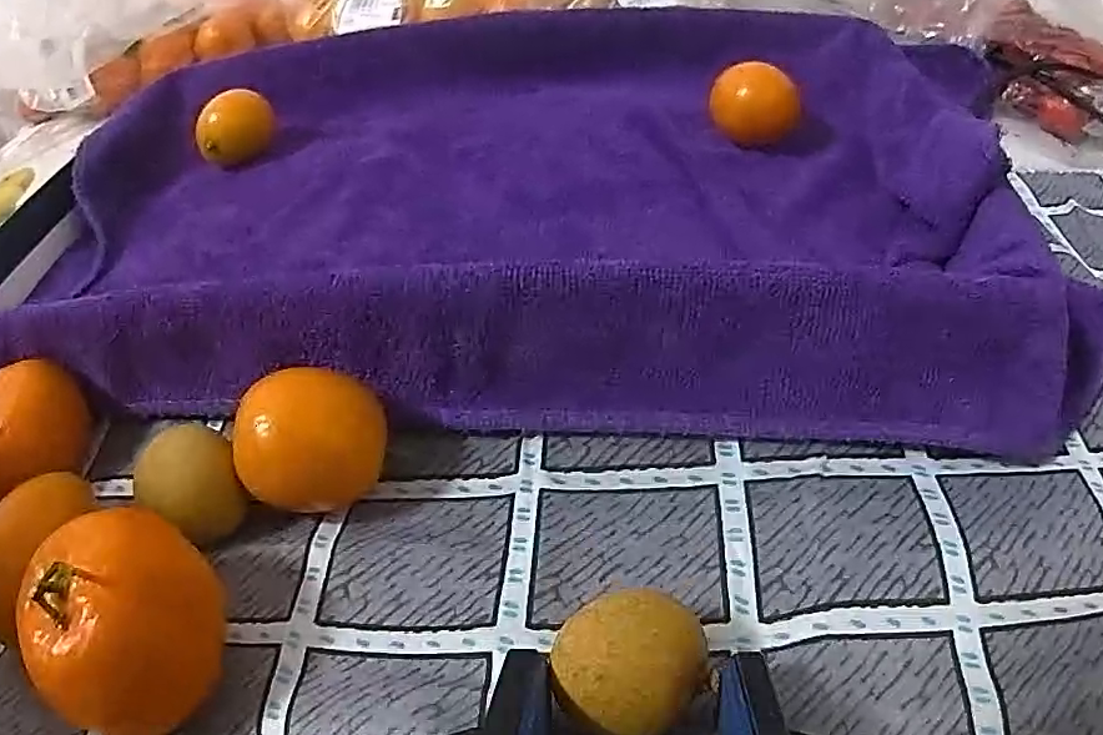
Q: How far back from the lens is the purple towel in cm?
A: 22.0
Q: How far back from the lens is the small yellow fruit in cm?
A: 11.2
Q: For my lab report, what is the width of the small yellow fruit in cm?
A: 2.4
